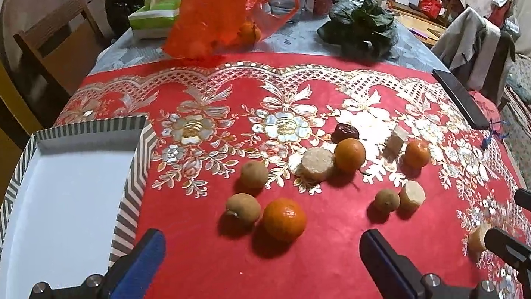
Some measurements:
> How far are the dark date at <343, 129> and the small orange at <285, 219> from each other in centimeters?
approximately 13.0cm
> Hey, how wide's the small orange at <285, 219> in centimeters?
approximately 3.5cm
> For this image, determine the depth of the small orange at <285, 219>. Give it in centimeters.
approximately 16.8cm
